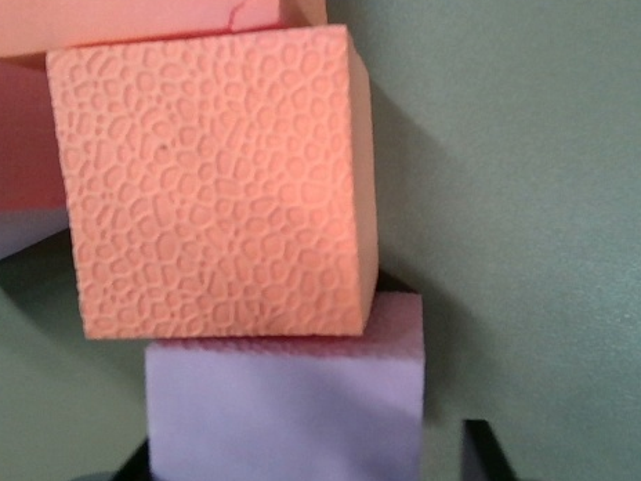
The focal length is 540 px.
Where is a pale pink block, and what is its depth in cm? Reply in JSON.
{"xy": [288, 438], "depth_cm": 11.4}
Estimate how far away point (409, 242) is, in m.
0.166
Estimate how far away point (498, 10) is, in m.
0.153
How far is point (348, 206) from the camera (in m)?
0.104
